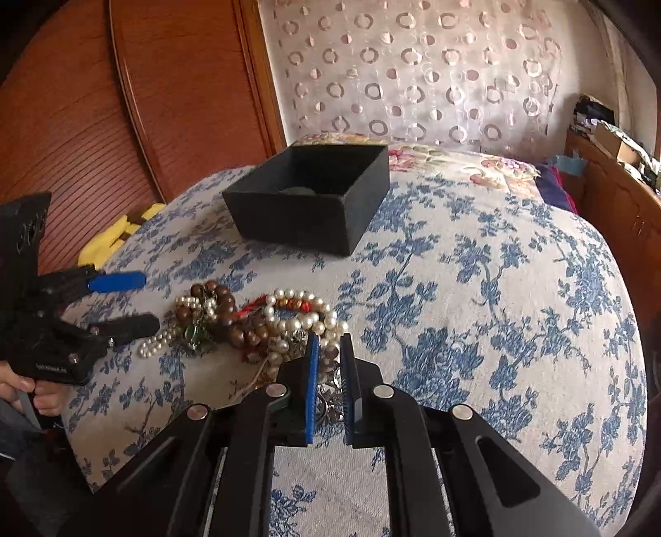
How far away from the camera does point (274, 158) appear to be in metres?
0.271

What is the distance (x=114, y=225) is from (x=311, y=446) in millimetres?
741

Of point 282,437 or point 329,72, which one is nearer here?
point 282,437

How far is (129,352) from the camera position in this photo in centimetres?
17.1

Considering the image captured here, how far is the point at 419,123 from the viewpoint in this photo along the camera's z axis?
1.650 metres

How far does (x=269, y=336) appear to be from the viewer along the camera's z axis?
145mm

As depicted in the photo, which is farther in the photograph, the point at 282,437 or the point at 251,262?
the point at 251,262

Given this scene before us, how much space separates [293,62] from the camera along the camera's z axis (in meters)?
1.593

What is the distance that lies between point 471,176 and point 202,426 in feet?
3.780

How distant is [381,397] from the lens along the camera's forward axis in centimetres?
7.6

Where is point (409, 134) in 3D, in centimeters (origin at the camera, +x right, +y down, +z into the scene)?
(65.0, -117.0, 176.1)

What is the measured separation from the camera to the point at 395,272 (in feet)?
0.631

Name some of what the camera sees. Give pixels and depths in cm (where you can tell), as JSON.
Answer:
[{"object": "pearl bracelet", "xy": [306, 315]}, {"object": "open black box", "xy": [306, 198], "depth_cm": 18.3}, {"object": "bed", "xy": [495, 290], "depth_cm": 16.3}]

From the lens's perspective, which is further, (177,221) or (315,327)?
(177,221)

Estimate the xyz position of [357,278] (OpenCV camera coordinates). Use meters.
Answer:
(0.022, 0.000, 0.194)

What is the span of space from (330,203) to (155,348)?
0.601 feet

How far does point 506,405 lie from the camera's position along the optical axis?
10.6cm

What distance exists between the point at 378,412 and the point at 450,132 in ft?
7.055
